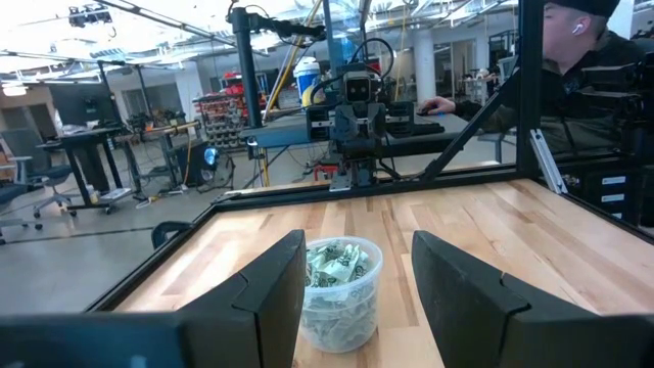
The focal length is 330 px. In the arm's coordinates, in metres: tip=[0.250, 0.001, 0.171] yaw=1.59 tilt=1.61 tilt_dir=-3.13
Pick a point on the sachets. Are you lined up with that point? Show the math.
Sachets: at (337, 263)
Where the gripper would land if it went straight down: below the image
Offset right in the image ≈ -0.016 m
Offset up in the image ≈ 0.155 m
Image right, in the arm's axes = (cos(yaw), sin(yaw)) = (cos(1.59), sin(1.59)) = (-0.019, 1.000)
Image up, in the arm's axes = (-sin(yaw), cos(yaw)) = (-1.000, -0.019)
Move = offset right * image right + offset up * image up = -0.016 * (-0.019, 1.000) + 0.155 * (-1.000, -0.019) = (-0.155, -0.019) m
Target = tip + move = (0.250, 0.001) + (-0.155, -0.019) = (0.095, -0.018) m
Length of the move = sqrt((-0.155)^2 + (-0.019)^2) = 0.156 m
Lined up (within 0.02 m)? 0.156 >= 0.02, so no
